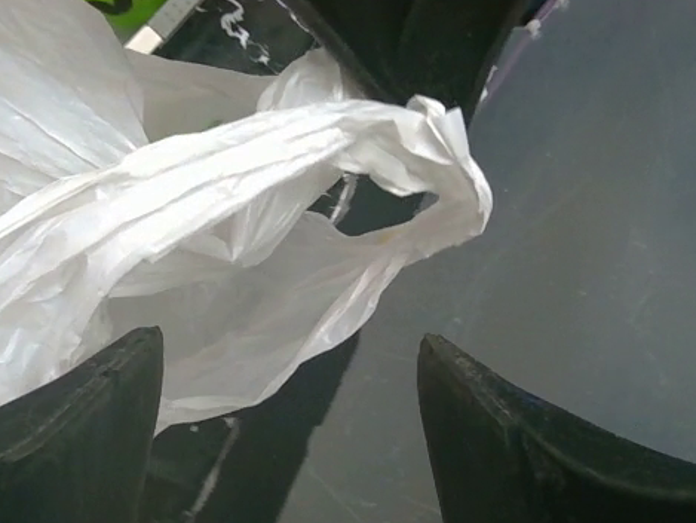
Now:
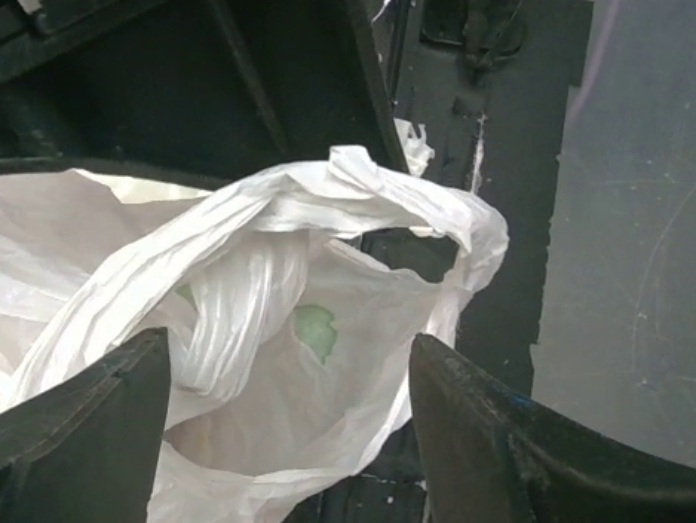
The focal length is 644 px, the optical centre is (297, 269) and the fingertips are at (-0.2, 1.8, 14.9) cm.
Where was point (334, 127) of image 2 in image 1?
[419, 67]
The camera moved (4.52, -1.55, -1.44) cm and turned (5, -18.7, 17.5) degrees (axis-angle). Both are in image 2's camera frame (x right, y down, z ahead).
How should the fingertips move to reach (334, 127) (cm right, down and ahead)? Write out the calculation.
Match in image 1: (419, 67)
Lens distortion: small
Corrected for the turn = (419, 67) rotated by (-5, 18.7, -17.5) degrees = (582, 46)
Disparity in x = 582 − 334 = 248 px
Pixels from centre = 582 − 297 = 285 px
Depth = (focal length × move right − pixels from centre × move ahead) ÷ disparity = (644 × 4.52 − 285 × (-1.44)) ÷ 248 = (2910.88 − (-410.4)) ÷ 248 = 3321.28 ÷ 248 = 13.4 cm
Right of the camera = (x − centre x) × depth ÷ focal length = (334 − 297) × 13.4 ÷ 644 = 0.8 cm
Down from the camera = (y − centre y) × depth ÷ focal length = (127 − 269) × 13.4 ÷ 644 = -3.0 cm
Offset = (right, down, depth) − fingertips = (0.8, -3.0, 13.4) − (-0.2, 1.8, 14.9) = (1.0, -4.8, -1.5) cm
Would closing now pinch that exact spot? no
